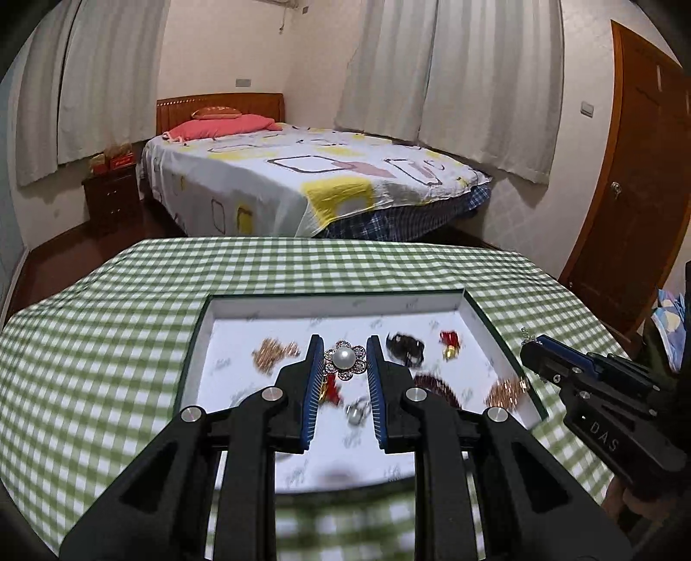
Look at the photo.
**What distance is the green-walled tray located at 496,340 from the camera at?**
27.2 cm

**What is the depth value of the pearl flower brooch located at 344,359?**
12.5 cm

**How far is the point at 487,478 from where the picture was taken?**
4.7 cm

